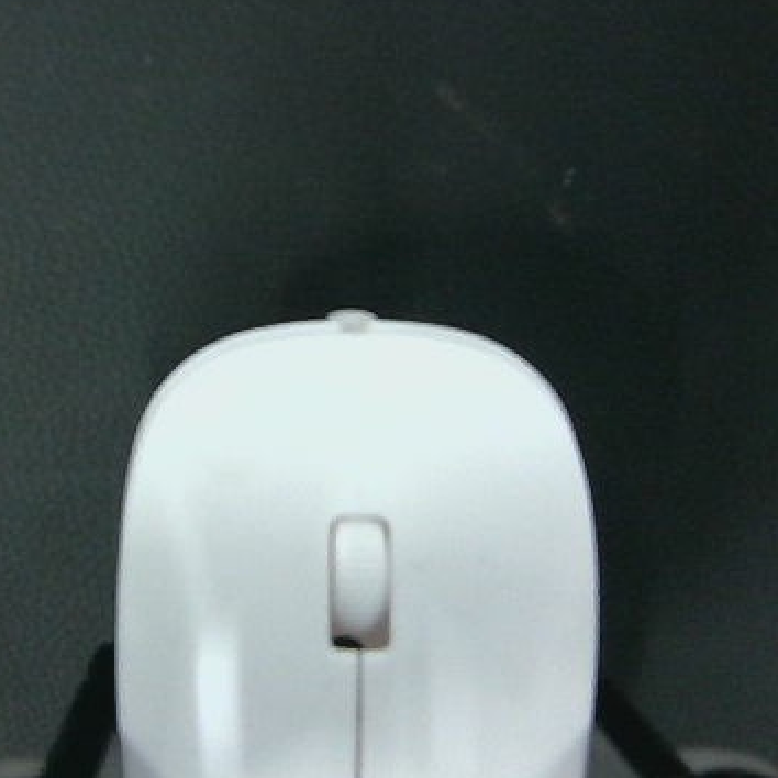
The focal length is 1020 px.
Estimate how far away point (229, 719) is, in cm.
12.1
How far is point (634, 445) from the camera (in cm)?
15.8
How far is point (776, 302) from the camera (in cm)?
15.2
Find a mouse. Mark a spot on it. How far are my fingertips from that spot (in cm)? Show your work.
Where the fingertips would meet: pixel (334, 691), depth ≈ 16.0 cm
Mouse: pixel (354, 647), depth ≈ 12.2 cm
Ahead = object depth − fingertip depth = 12.2 − 16.0 = -3.8 cm
Right of the fingertips ≈ 0.0 cm
Down from the fingertips ≈ -1.9 cm
Total distance = √(ahead² + right² + down²) = √((-3.8)² + 0.0² + (-1.9)²) = 4.2 cm
